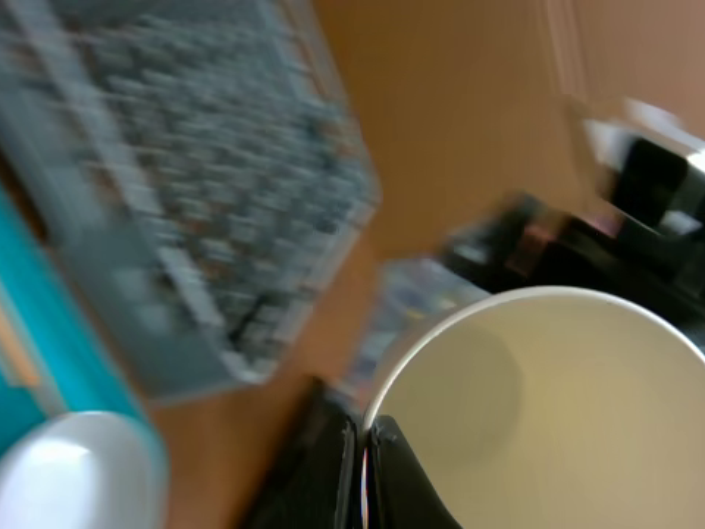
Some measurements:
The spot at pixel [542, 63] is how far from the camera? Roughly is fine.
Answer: 79 cm
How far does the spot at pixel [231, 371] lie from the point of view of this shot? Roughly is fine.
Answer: 38 cm
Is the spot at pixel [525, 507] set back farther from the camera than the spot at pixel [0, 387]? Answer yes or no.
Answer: no
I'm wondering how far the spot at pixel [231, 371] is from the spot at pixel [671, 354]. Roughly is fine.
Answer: 34 cm
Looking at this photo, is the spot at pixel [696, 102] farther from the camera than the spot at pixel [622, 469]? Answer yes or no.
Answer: yes
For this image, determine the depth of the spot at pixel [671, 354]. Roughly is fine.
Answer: 10 cm
